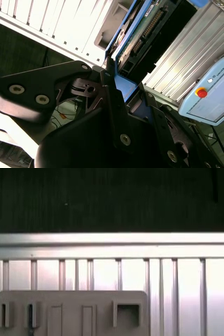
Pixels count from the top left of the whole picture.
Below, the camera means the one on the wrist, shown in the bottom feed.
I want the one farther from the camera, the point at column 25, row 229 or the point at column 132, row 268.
It's the point at column 25, row 229.
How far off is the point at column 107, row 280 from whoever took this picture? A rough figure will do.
I'd say 0.5 m.
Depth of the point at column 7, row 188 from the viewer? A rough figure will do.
The depth is 1.3 m.
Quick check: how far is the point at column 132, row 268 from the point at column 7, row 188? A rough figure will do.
approx 1.0 m
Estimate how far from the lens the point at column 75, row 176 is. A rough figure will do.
1.3 m from the camera.
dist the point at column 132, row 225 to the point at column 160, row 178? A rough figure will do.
The distance is about 0.2 m.
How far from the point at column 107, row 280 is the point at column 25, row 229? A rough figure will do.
Around 0.9 m.
